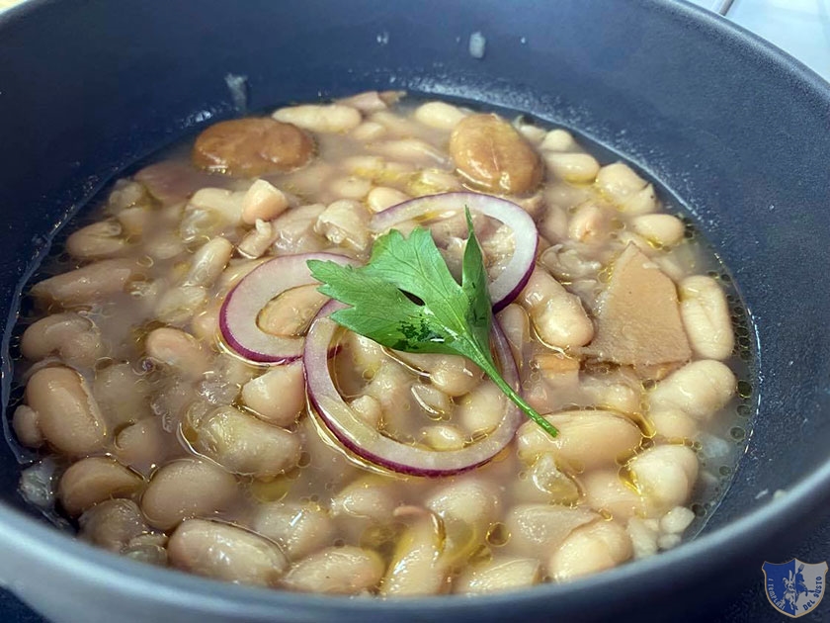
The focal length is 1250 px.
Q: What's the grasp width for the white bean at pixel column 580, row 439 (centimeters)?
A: Roughly 0.9 cm
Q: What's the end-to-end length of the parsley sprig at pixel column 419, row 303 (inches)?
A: Roughly 1.9 in
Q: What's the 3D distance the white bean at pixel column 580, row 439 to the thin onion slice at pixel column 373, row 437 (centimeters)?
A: Roughly 3.3 cm
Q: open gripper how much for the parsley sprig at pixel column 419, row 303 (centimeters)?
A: Roughly 2.5 cm
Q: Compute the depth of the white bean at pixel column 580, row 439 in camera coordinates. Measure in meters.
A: Roughly 0.198 m
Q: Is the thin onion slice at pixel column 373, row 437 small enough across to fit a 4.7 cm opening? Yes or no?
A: Yes
